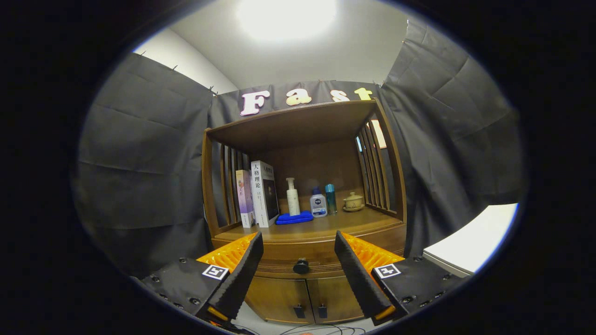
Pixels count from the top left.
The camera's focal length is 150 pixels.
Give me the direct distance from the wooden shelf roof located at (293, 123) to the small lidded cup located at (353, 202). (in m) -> 0.399 meters
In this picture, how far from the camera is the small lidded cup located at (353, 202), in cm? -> 56.1 centimeters
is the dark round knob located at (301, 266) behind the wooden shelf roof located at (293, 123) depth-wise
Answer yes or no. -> no
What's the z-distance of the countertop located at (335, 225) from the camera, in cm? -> 42.3 centimeters
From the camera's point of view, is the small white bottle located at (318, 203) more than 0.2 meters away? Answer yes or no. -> yes
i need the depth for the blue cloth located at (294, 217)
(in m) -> 0.529 meters
